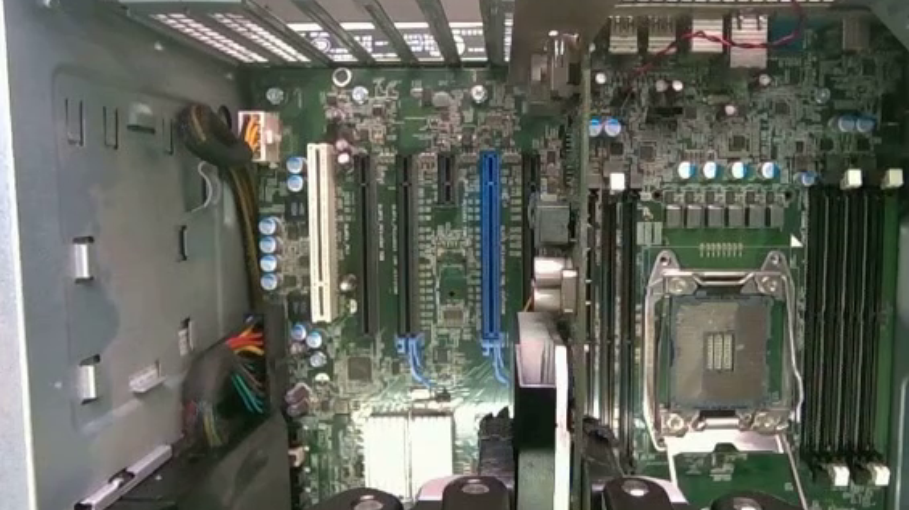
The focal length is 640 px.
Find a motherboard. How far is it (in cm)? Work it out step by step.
Location: (695, 209)
Endpoints: (262, 257), (892, 281)
Size in pixels = √((892 - 262)² + (281 - 257)²) = 630 px
Physical size ≈ 31.7 cm
Distance = focal length · physical size / size in pixels = 640 · 31.7 / 630 = 32.2 cm
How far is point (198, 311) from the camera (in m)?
0.271
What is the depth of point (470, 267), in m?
0.317
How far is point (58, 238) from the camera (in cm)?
18.7
